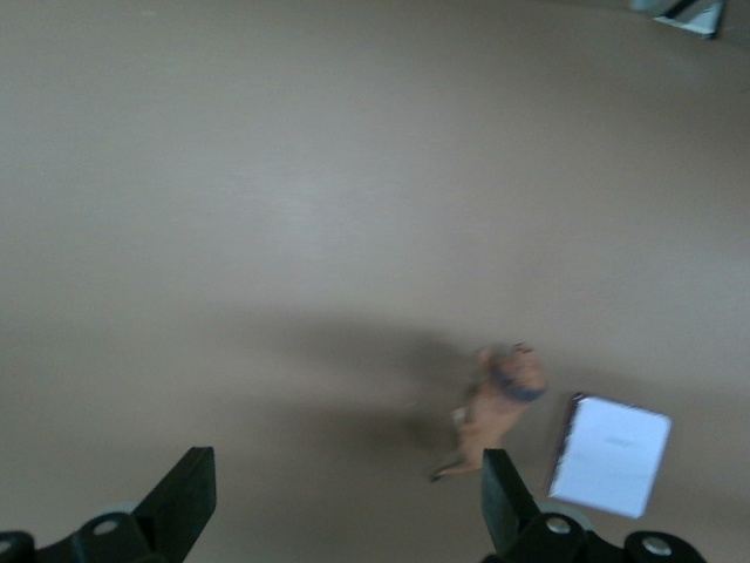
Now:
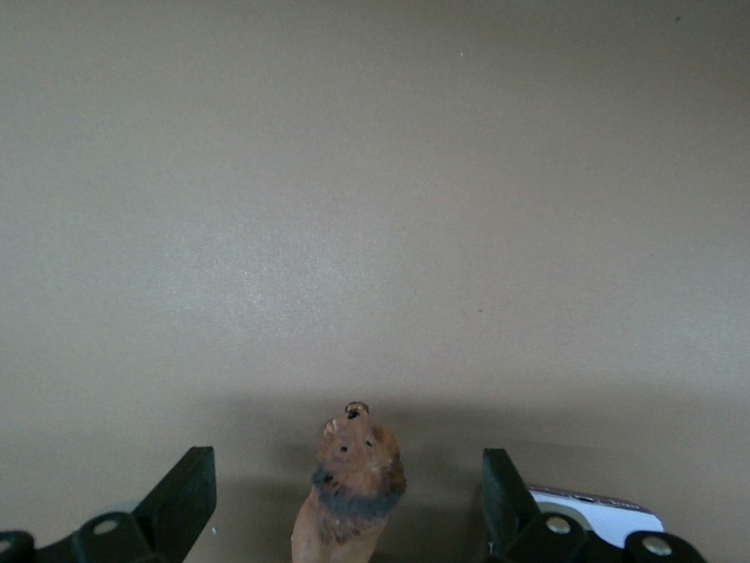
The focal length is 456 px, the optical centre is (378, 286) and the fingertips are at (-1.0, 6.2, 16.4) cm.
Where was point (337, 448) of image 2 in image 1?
[514, 367]
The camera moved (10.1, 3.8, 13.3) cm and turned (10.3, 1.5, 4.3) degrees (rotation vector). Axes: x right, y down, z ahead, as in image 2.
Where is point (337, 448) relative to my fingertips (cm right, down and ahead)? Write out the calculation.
Same point in image 1: (514, 367)
Lens distortion: small
With the camera's turn undone = (514, 367) rotated by (-10.3, -1.5, -4.3) degrees = (516, 444)
Disparity in x = 516 - 337 = 179 px
Pixels from centre = 516 - 378 = 138 px
Depth = (focal length × move right - pixels from centre × move ahead) / disparity = (456 × 10.1 - 138 × 13.3) / 179 = (4605.6 - 1835.4) / 179 = 2770.2 / 179 = 15.5 cm
Right of the camera = (x - centre x) × depth / focal length = (337 - 378) × 15.5 / 456 = -1.4 cm
Down from the camera = (y - centre y) × depth / focal length = (448 - 286) × 15.5 / 456 = 5.5 cm
From the fingertips = (right, down, depth) - fingertips = (-1.4, 5.5, 15.5) - (-1.0, 6.2, 16.4) = (-0.4, -0.7, -0.9) cm
Would the fingertips close on that exact spot? yes
